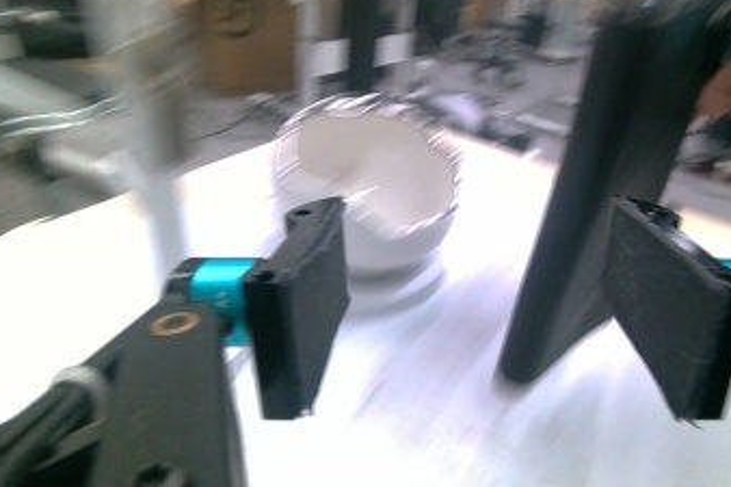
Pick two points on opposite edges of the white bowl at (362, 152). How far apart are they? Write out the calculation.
True size ≈ 12.7 cm
Edge pixels: (305, 111), (440, 242)
Apparent size = sqrt((440 - 305)^2 + (242 - 111)^2) = 188 px
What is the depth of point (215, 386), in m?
0.061
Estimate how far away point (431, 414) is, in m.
0.261
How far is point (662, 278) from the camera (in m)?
0.088
